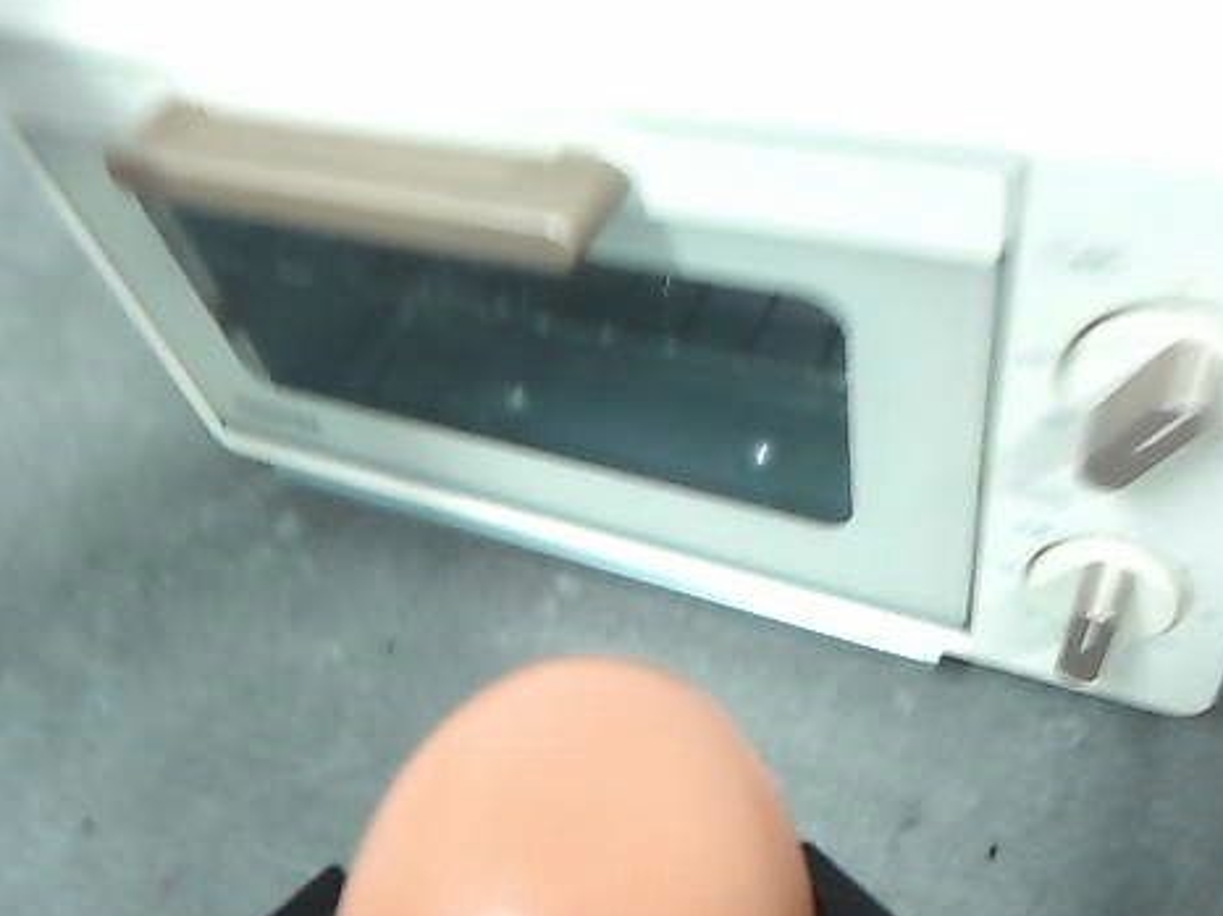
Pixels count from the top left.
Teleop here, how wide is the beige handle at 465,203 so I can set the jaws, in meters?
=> About 0.024 m
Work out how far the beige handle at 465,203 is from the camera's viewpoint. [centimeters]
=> About 25.6 cm
